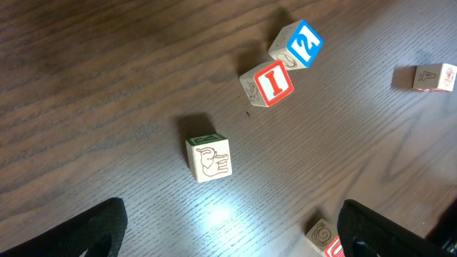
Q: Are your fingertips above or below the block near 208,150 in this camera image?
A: Below.
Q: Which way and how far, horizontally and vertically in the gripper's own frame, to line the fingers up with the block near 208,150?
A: Left by 0.016 metres and down by 0.021 metres.
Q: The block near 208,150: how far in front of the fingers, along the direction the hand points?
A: About 0.083 metres.
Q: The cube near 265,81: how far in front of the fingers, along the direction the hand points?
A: About 0.115 metres.
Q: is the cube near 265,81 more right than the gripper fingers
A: yes
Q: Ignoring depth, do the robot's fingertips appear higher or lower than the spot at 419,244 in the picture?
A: Higher.
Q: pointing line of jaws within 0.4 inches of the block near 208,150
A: no
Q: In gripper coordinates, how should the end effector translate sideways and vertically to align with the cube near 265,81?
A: Right by 0.030 metres and up by 0.024 metres.
